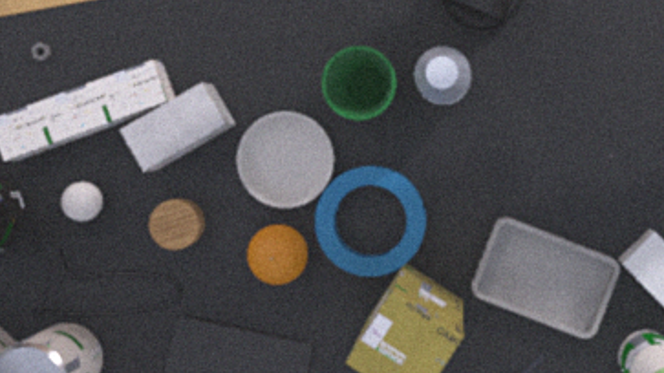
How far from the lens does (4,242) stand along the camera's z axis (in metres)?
1.165

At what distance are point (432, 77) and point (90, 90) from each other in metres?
0.362

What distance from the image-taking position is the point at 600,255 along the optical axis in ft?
3.619

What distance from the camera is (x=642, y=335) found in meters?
1.097

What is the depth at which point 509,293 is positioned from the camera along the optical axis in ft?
3.719

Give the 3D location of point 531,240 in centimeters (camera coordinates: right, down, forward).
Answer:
(21.0, 5.7, 112.8)

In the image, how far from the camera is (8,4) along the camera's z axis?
1.849m

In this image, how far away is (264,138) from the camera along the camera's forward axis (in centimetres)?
115.3

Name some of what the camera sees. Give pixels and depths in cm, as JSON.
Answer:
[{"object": "tray", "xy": [546, 277], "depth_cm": 112.8}, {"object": "can", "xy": [44, 372], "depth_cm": 108.4}, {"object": "ball", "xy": [81, 202], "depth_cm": 114.5}, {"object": "box", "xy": [178, 127], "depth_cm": 111.8}]

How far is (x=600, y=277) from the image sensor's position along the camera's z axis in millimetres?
1121

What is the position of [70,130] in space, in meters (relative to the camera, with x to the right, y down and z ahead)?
(-0.263, -0.058, 1.144)

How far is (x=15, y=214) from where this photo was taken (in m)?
1.165
